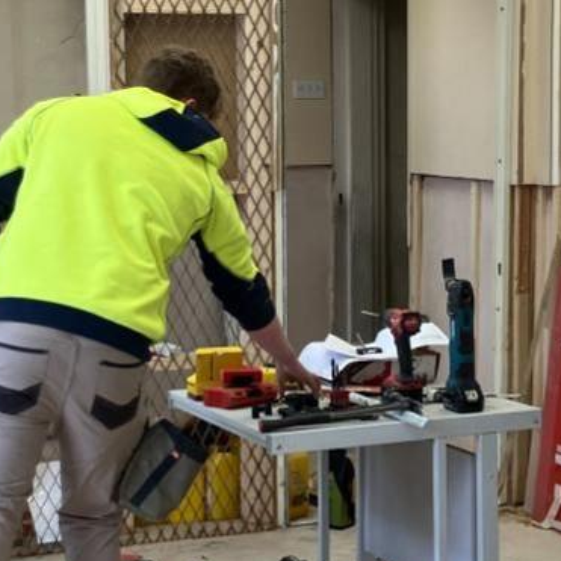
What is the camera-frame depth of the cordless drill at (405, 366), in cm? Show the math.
Edges: (404, 308), (406, 397)
True size parallel to the image plane: about 23.9 cm
Size in the image = sqrt((406 - 404)^2 + (397 - 308)^2) = 89 px
Focal length: about 1670 px
Distance from the camera = focal length * true size / size in the image = 1670 * 23.9 / 89 = 448.5 cm
